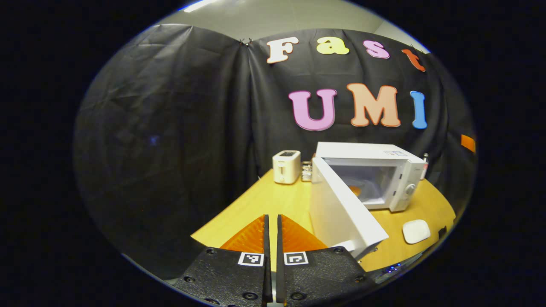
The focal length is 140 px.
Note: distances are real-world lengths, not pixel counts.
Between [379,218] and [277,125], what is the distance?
2.780 feet

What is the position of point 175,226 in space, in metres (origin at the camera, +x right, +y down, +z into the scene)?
(-0.460, 0.379, 0.437)

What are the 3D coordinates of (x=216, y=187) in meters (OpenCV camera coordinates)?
(-0.311, 0.198, 0.687)

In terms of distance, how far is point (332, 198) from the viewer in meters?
0.205

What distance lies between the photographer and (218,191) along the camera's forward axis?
0.701m

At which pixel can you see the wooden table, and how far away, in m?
(265, 200), 0.563 m

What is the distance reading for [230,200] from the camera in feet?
2.580

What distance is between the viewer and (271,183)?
72.4 cm

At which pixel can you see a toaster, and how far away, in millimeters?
[286, 166], 651 millimeters

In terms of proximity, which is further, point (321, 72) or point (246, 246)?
point (321, 72)

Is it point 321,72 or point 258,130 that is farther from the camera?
point 258,130

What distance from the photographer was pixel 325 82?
2.327 feet

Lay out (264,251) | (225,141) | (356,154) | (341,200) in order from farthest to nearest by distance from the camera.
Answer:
(225,141) → (356,154) → (341,200) → (264,251)

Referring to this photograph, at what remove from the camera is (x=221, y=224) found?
1.337ft

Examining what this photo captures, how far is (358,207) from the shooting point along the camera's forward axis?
0.145m

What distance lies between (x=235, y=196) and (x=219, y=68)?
38.03 inches

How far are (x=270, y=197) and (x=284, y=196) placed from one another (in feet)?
0.202

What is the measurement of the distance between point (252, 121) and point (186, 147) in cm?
55.3

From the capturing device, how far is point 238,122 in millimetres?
862
